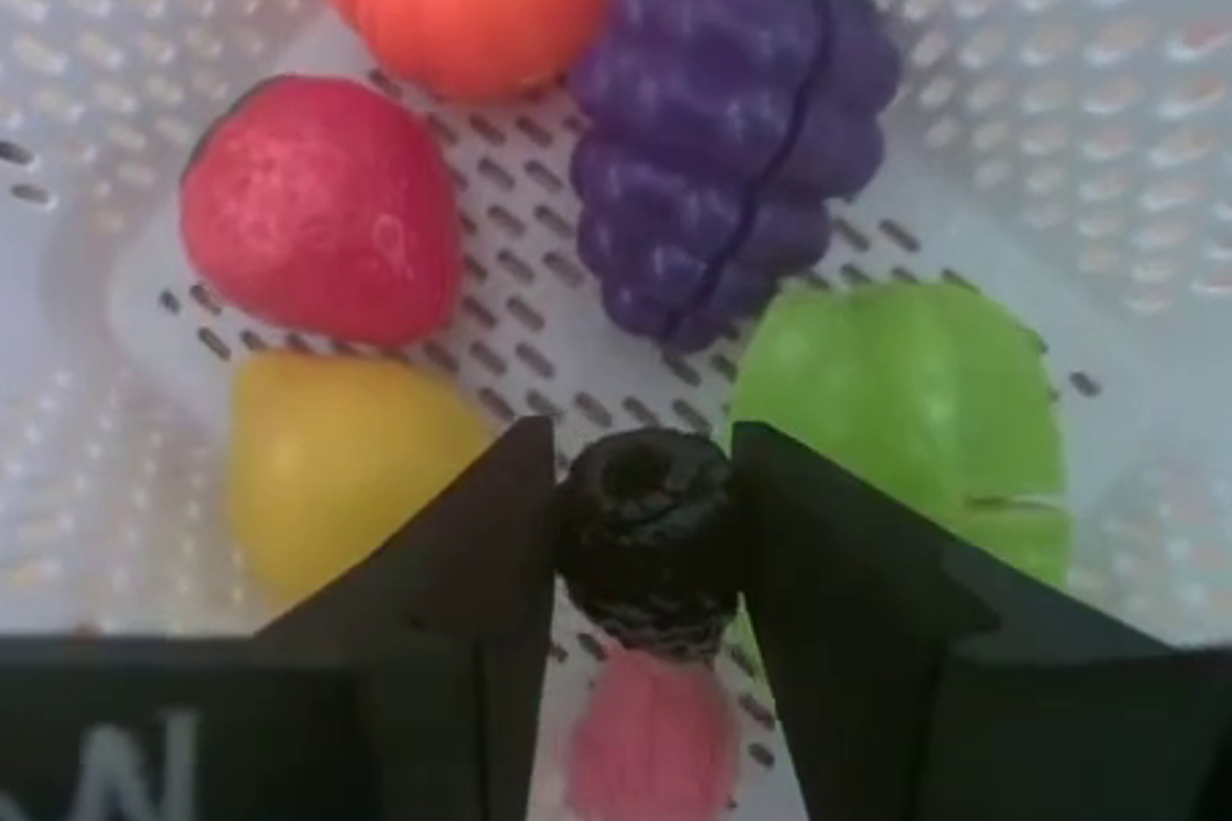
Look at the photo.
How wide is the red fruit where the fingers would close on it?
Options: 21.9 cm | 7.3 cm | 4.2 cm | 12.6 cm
4.2 cm

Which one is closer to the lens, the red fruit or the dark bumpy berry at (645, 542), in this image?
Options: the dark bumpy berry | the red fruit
the dark bumpy berry

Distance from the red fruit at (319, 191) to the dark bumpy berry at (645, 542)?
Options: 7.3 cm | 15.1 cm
7.3 cm

